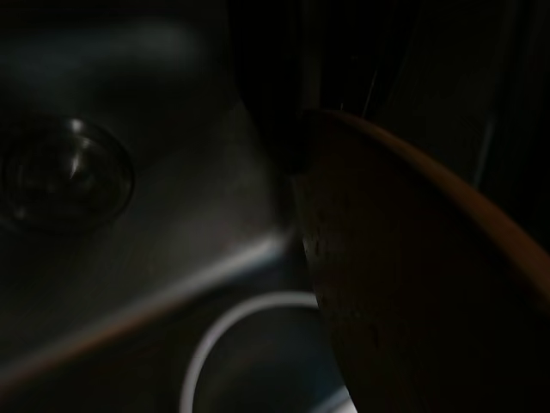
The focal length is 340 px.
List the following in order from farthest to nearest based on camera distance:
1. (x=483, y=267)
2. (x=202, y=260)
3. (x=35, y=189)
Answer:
(x=202, y=260)
(x=35, y=189)
(x=483, y=267)

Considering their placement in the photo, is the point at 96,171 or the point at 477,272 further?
the point at 96,171

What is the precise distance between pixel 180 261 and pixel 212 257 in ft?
0.119

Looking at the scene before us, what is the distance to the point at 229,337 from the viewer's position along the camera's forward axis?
322 millimetres

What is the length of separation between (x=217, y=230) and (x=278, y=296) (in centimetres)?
10.4

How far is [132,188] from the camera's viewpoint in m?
0.329

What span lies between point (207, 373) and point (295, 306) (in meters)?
0.103

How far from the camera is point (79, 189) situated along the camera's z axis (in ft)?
0.996

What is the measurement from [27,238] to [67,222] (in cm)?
3.4

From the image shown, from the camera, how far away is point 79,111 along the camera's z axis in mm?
277

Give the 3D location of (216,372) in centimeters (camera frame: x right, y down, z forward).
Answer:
(-4.9, 14.0, 29.7)

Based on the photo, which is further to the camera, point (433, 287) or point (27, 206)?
point (27, 206)

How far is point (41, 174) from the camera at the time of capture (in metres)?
0.284

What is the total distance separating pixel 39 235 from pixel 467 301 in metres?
0.346

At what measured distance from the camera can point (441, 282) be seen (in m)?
0.056

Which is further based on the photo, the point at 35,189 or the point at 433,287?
the point at 35,189

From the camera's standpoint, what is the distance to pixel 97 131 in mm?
290

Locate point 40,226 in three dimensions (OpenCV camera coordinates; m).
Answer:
(-0.206, 0.011, 0.300)

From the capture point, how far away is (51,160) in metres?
0.283

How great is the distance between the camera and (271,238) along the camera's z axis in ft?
1.351

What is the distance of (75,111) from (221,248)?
0.201m

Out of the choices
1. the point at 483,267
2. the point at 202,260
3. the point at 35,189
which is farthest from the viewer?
the point at 202,260

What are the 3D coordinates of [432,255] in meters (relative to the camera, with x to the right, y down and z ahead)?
(0.027, 0.007, 0.057)
